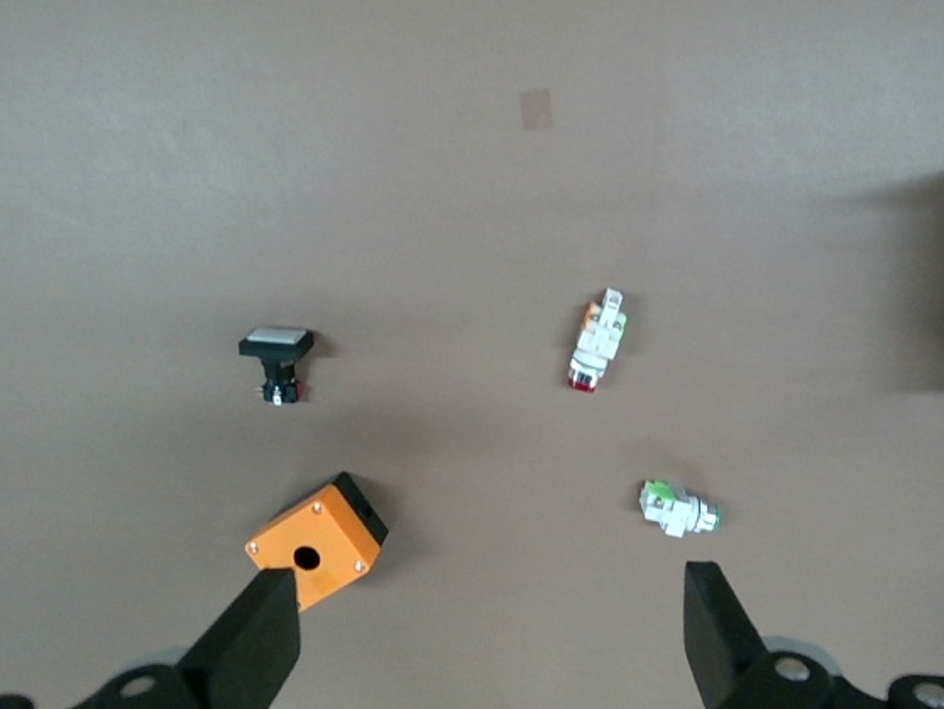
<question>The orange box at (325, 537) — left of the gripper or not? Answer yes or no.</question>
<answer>yes</answer>
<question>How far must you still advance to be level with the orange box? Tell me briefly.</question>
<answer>About 33.7 cm, forward only.</answer>
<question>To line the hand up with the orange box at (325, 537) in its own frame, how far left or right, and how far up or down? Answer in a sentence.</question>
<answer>Go 15.5 cm left and 12.8 cm down.</answer>
